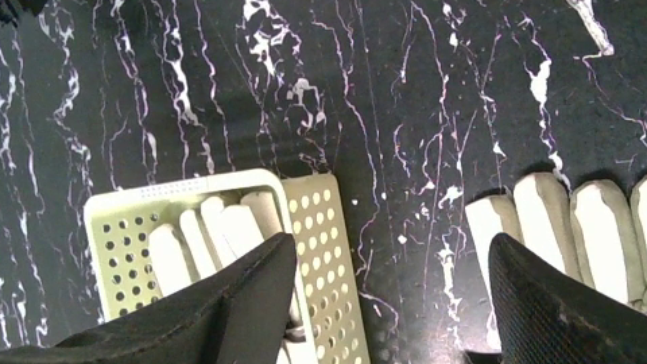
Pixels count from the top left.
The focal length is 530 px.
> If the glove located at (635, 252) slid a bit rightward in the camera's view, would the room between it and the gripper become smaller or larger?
Larger
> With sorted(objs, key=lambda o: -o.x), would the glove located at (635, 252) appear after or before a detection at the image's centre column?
Before
